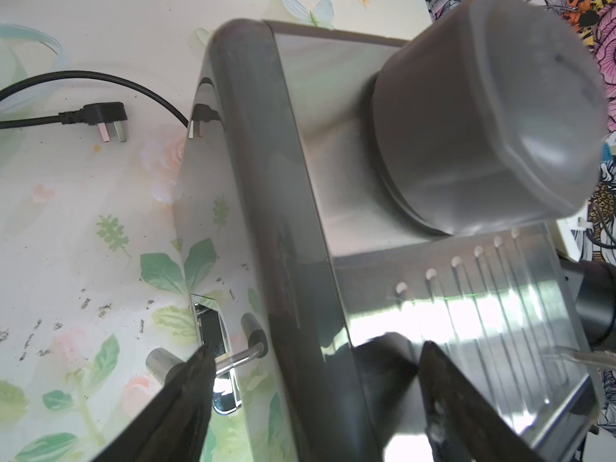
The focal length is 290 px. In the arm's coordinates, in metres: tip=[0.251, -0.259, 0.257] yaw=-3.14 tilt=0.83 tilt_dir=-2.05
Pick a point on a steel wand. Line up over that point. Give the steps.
Steel wand: at (225, 364)
Where the gripper would land: (320, 362)
Gap right in the picture ≈ -0.021 m
Gap up in the picture ≈ -0.010 m
Picture right, in the arm's axes = (cos(yaw), sin(yaw)) = (cos(-3.14), sin(-3.14)) = (-1.000, -0.002)
Picture up, in the arm's axes = (-sin(yaw), cos(yaw)) = (0.002, -1.000)
Move = gap right × picture right + gap up × picture up = -0.021 × (-1.000, -0.002) + (-0.010) × (0.002, -1.000) = (0.021, 0.010) m
Goal = tip + move = (0.251, -0.259) + (0.021, 0.010) = (0.272, -0.249) m
Distance to move = √(0.021² + 0.010²) = 0.023 m
Lined up before moving (within 0.02 m)? 0.023 ≥ 0.02, so no
